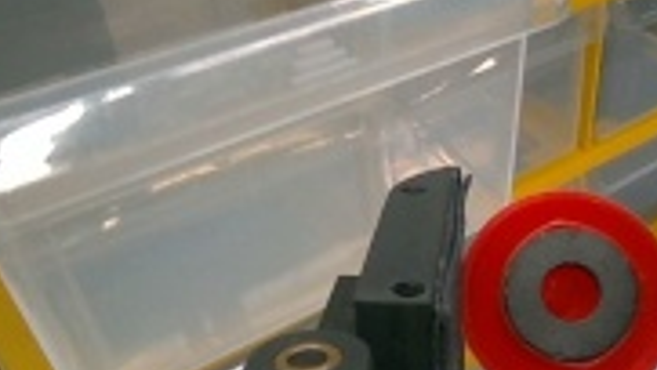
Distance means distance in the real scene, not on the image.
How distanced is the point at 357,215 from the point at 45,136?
78 millimetres

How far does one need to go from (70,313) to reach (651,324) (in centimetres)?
11.2

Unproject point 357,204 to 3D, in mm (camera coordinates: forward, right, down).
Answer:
(181, 7, 5)

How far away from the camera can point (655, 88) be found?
1.257 ft

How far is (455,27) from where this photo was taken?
0.146 meters

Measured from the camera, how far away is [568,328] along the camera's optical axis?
8.5 cm

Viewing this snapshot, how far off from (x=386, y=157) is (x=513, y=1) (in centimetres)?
4.6

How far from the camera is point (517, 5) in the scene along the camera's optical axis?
150 millimetres

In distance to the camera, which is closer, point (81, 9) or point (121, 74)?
point (121, 74)

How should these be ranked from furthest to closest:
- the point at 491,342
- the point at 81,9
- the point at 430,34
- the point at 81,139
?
the point at 81,9
the point at 430,34
the point at 81,139
the point at 491,342

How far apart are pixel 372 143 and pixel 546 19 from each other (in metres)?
0.046

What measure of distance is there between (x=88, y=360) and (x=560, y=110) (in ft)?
0.825

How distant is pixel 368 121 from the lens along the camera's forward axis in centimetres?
16.9

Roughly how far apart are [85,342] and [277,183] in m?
0.048

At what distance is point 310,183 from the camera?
0.563 feet

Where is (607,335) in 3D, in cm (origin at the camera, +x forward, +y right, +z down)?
(8.4, 3.1, 1.7)

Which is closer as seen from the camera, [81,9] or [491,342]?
[491,342]

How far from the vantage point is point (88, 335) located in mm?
164

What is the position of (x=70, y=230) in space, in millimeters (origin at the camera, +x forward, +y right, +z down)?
(149, -44, 8)

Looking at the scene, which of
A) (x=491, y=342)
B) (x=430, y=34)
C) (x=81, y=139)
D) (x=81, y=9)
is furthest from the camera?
(x=81, y=9)

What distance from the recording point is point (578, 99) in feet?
1.167

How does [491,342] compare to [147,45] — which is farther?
[147,45]

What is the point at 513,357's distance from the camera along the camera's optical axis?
8.7 cm
